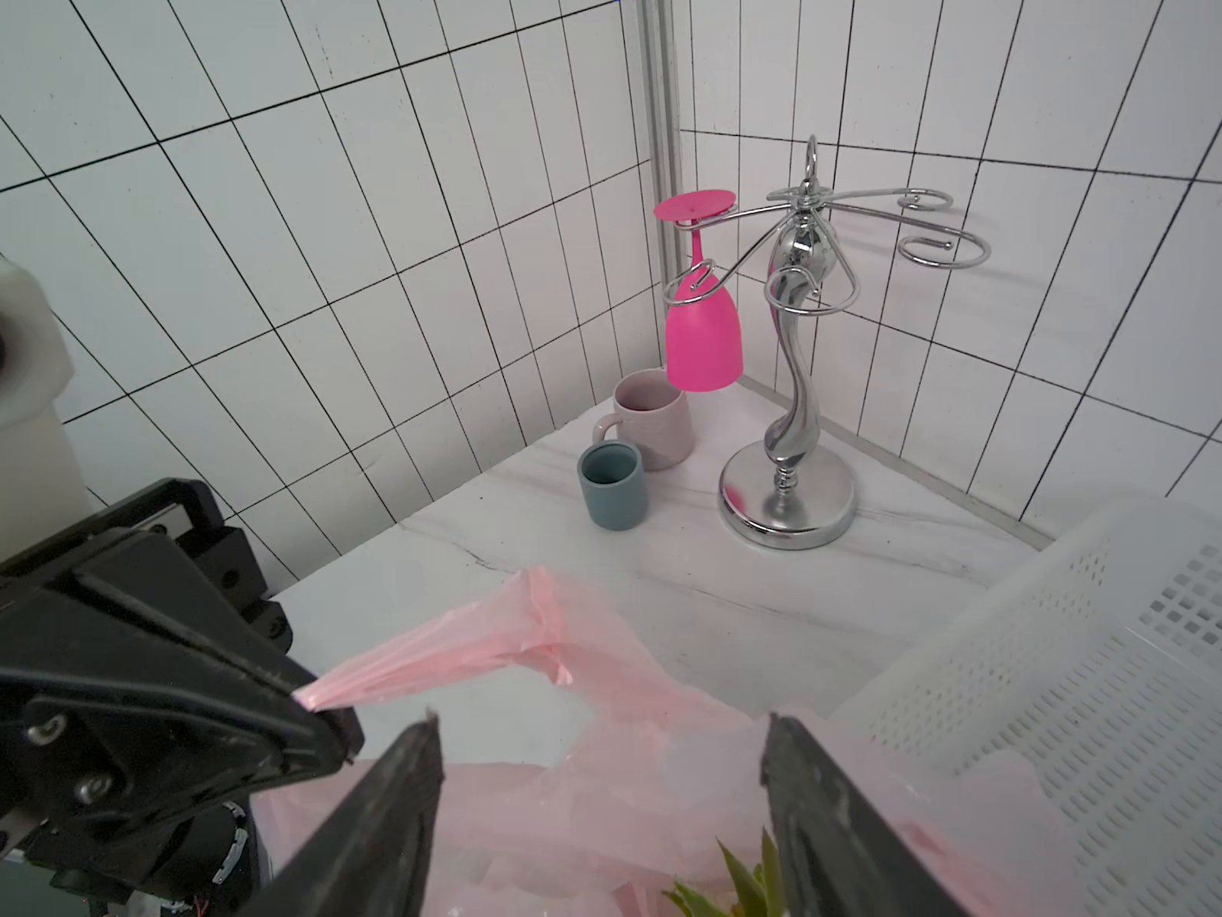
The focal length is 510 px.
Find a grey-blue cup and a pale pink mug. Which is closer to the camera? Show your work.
Grey-blue cup: pixel (611, 466), depth: about 60.5 cm
Pale pink mug: pixel (651, 406), depth: about 67.0 cm
Depths: 60.5 < 67.0
Closer: grey-blue cup
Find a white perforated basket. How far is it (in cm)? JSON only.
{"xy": [1150, 660], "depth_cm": 40.1}
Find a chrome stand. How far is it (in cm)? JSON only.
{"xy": [789, 488], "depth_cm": 56.6}
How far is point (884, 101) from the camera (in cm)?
46.7
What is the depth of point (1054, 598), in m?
0.377
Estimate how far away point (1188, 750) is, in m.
0.359
